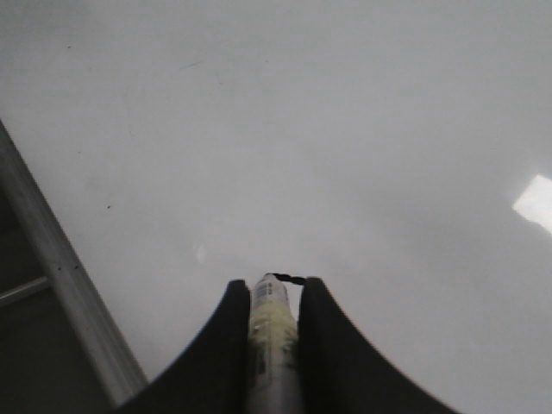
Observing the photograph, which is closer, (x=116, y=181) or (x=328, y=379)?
(x=328, y=379)

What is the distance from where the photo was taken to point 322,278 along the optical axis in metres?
0.198

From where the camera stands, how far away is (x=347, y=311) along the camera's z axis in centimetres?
19.1

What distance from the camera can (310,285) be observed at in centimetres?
11.1

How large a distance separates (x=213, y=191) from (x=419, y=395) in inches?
6.84

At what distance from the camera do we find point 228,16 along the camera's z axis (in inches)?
10.46

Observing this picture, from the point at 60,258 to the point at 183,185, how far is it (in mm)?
79

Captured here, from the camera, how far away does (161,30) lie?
0.916 ft

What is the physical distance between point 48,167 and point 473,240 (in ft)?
0.799

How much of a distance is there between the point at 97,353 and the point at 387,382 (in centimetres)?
18.0

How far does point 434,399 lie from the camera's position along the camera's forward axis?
65 mm

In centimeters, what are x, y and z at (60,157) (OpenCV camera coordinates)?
(-13.5, -2.5, 26.3)

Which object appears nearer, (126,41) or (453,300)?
(453,300)

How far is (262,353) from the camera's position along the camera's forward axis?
8.8 cm

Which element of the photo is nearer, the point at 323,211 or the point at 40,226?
the point at 323,211

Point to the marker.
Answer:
(270, 323)

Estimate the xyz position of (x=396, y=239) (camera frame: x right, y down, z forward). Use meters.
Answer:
(0.055, 0.019, 0.199)

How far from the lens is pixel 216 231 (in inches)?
8.54

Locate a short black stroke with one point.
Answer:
(291, 278)
